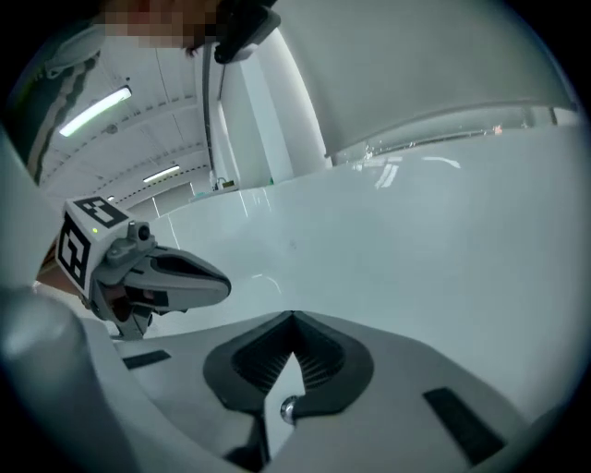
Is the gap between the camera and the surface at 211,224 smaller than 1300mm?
Yes.
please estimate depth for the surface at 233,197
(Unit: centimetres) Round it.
81cm, roughly.
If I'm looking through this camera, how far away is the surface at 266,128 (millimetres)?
It's 490mm away.
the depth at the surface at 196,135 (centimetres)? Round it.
Depth: 227cm.
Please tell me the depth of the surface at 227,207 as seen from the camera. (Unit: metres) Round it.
Around 0.81m.
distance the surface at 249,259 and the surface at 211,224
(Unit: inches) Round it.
About 13in apart.
